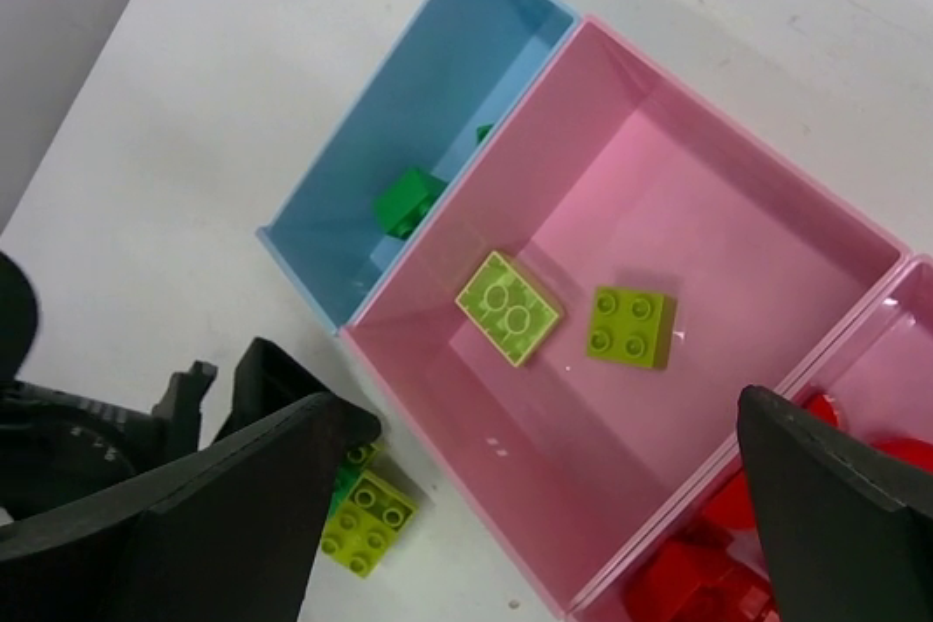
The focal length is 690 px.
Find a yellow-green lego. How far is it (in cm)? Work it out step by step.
Pixel: (507, 303)
Edge pixels: (483, 332), (534, 280)
Size in the image = sqrt((534 - 483)**2 + (332 - 280)**2) = 73 px
Actual size ~ 3.4 cm
Depth = focal length * actual size / size in the image = 690 * 3.4 / 73 = 32.1 cm
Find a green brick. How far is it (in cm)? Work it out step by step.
Pixel: (409, 198)
Edge pixels: (383, 229), (426, 174)
Size in the image = sqrt((426 - 383)**2 + (229 - 174)**2) = 70 px
Actual size ~ 3.4 cm
Depth = focal length * actual size / size in the image = 690 * 3.4 / 70 = 33.5 cm
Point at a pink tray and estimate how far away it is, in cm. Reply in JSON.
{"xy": [615, 180], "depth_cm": 32.2}
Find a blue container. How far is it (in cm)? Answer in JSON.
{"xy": [486, 30], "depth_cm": 32.7}
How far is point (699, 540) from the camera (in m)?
0.262
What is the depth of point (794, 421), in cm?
11.8
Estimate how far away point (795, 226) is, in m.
0.280
